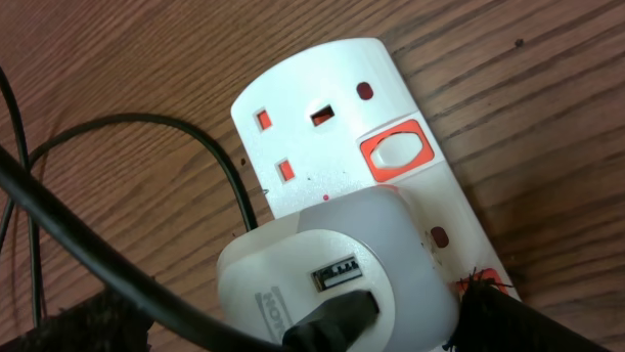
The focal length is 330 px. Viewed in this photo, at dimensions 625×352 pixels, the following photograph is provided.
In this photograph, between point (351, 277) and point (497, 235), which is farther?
point (497, 235)

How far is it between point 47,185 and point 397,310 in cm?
25.5

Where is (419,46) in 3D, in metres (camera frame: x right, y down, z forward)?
(0.043, -0.052, 0.133)

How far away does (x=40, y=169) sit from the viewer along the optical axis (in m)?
0.230

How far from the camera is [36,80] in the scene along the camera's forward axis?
0.232m

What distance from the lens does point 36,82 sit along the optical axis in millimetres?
232

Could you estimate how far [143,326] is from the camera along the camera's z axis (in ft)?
0.292

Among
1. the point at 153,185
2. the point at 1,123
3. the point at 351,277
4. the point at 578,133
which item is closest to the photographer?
the point at 351,277

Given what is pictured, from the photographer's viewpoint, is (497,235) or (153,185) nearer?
(497,235)

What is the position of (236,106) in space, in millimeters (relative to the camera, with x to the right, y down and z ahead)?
(-31, -28, 136)

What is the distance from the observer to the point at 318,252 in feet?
0.283

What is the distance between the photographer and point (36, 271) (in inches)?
9.04

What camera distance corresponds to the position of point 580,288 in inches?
4.45

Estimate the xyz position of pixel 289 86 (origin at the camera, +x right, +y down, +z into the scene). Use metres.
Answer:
(-0.009, -0.034, 0.126)

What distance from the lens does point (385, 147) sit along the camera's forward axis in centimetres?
11.3

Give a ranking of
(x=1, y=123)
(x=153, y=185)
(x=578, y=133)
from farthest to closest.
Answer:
1. (x=1, y=123)
2. (x=153, y=185)
3. (x=578, y=133)

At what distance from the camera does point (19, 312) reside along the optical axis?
0.795 ft

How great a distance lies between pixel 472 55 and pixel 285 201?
9.0 centimetres

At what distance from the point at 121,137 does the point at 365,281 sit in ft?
0.596

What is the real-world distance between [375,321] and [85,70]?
0.233 metres

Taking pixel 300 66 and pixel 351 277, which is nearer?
pixel 351 277

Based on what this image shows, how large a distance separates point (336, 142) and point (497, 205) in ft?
0.210
